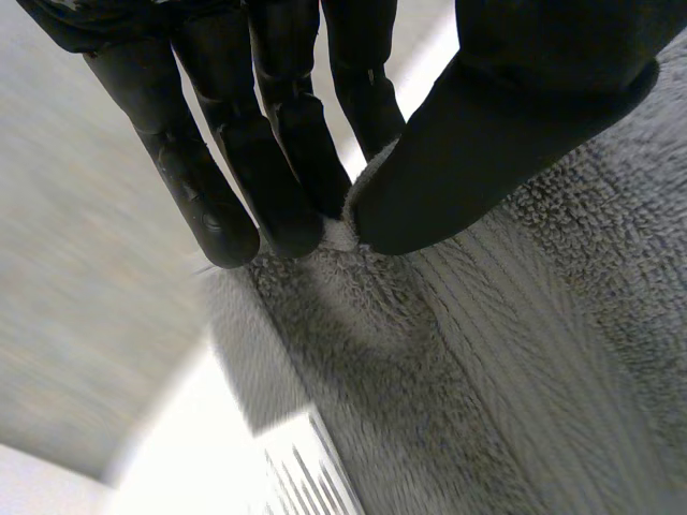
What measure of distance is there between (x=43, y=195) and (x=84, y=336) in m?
0.196

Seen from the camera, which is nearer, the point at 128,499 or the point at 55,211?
the point at 128,499

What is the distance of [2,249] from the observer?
52.7 centimetres

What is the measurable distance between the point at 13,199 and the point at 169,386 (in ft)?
1.007

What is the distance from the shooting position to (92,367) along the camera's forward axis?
59.1 centimetres

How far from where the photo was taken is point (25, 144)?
52.3 cm

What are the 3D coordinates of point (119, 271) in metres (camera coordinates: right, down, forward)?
(-0.317, 0.015, 0.590)

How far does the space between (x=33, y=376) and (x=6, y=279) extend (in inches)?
5.29

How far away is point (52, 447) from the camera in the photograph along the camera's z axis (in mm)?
577

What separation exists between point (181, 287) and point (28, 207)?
0.216 metres

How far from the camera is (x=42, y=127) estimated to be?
52.8cm

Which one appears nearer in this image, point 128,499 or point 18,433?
point 128,499

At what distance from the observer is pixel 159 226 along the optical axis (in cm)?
60.7

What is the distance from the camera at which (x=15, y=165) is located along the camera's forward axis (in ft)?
1.711

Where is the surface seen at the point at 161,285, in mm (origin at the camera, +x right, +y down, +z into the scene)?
(-269, 37, 618)

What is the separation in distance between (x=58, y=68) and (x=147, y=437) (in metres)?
0.472

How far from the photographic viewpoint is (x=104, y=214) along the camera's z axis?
1.879ft

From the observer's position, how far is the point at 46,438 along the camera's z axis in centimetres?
57.5

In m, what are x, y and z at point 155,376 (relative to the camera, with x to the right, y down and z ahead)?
(-0.271, 0.165, 0.601)

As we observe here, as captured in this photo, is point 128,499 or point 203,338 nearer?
point 128,499

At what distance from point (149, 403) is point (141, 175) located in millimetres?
312
